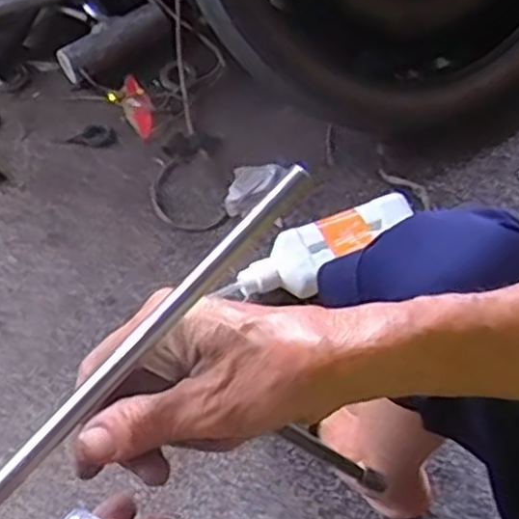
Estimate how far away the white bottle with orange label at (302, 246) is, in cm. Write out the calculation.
Opposite edges: (215, 294), (412, 210)
Real size ≈ 23.9 cm
Size in the image = √((412 − 215)² + (294 − 210)²) = 214 px
Focal length ≈ 760 px
Depth = focal length × real size / size in the image = 760 × 23.9 / 214 = 84.9 cm
